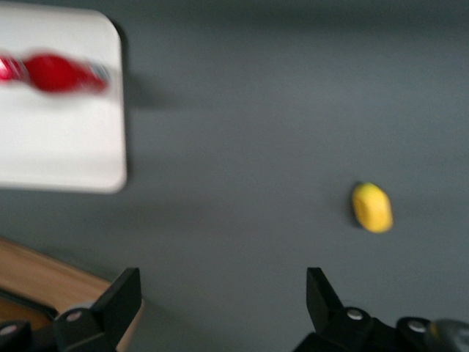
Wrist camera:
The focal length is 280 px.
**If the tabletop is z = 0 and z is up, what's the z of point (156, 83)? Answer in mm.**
~0mm.

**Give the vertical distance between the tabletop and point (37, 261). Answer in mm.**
~18mm.

